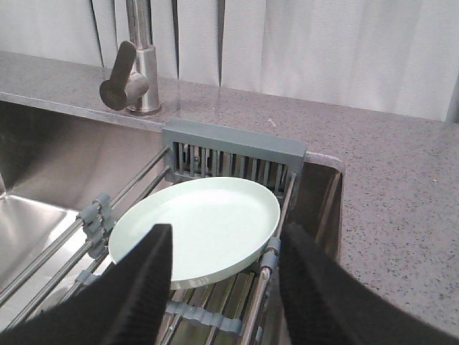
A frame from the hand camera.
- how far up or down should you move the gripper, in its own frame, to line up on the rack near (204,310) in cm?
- 17.1 cm down.
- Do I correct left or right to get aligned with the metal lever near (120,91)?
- Left.
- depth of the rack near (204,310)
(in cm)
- ~32.1 cm.
